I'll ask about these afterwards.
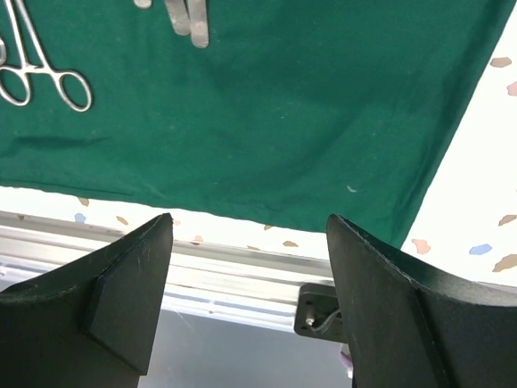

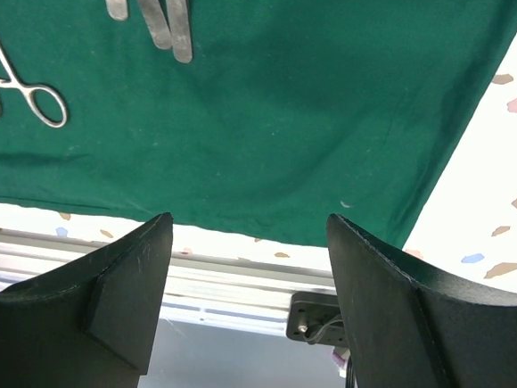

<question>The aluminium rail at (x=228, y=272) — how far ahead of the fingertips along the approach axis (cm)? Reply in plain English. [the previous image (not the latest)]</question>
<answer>6.1 cm forward.</answer>
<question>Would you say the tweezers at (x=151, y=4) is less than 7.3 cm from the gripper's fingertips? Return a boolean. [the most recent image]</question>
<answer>False</answer>
